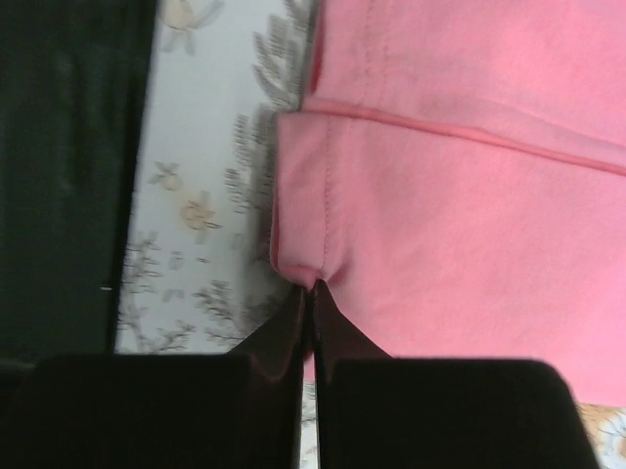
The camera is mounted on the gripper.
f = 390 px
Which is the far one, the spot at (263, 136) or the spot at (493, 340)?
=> The spot at (493, 340).
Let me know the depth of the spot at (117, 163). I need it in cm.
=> ~13 cm.
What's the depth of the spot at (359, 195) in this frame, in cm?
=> ~14 cm.
